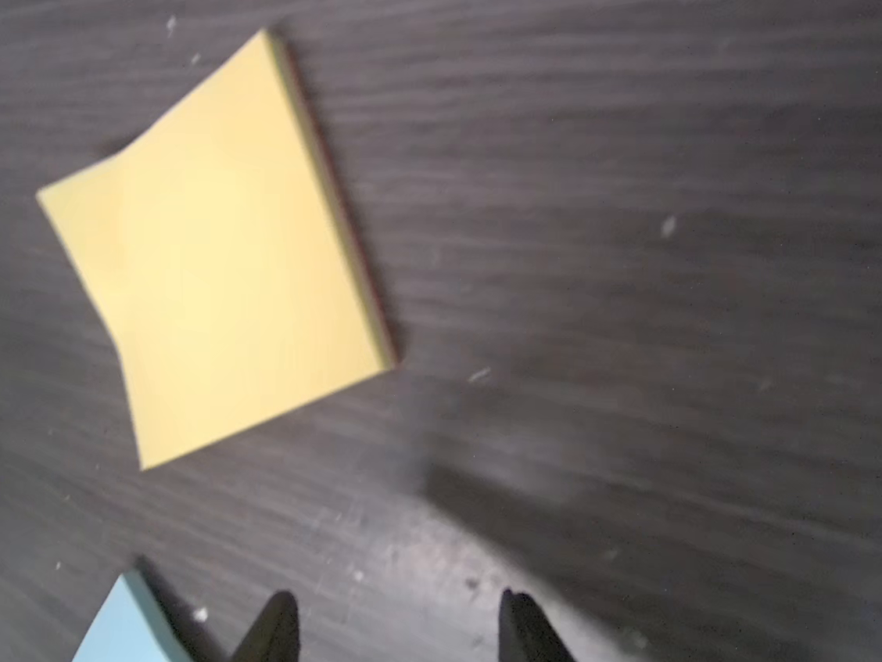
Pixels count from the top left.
Tool tip moves 10 centimetres along its heading. Still short of the yellow sheet at x=203, y=232 afterwards? Reply YES or NO.
Answer:
NO
how far left right up down to get on the yellow sheet at x=203, y=232
Answer in a sentence.
Answer:
To face the yellow sheet at x=203, y=232 head-on, the hand should translate 5.0 centimetres left and 4.8 centimetres up.
